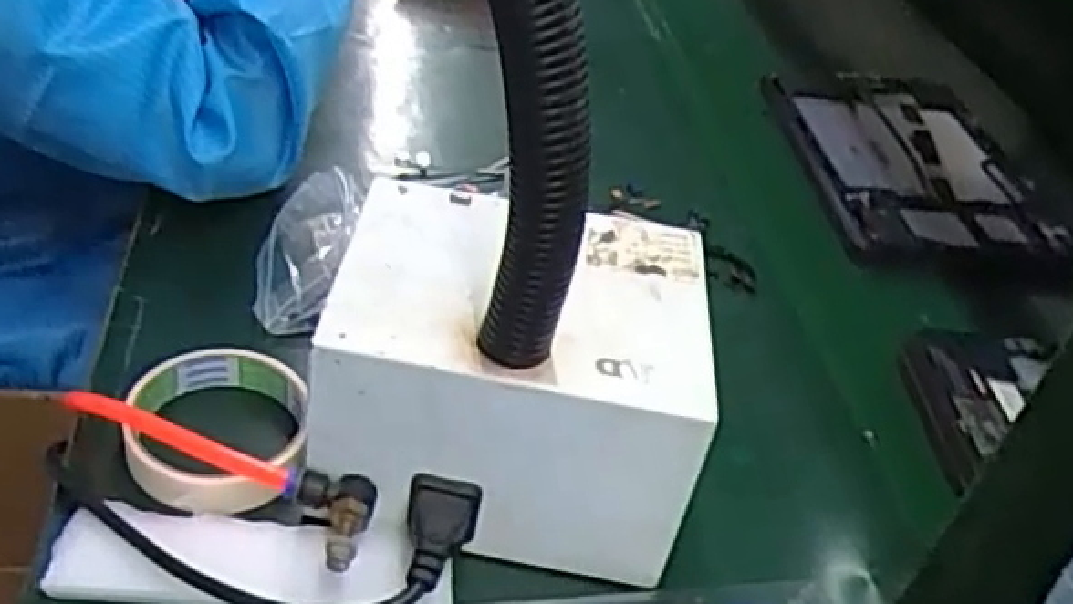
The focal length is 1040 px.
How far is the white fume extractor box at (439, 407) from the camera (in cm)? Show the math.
Edges: (312, 339), (717, 420)
Real size ≈ 18.3 cm
Size in the image = √((717 - 312)² + (420 - 339)²) = 413 px
Distance = focal length × real size / size in the image = 1040 × 18.3 / 413 = 46.1 cm
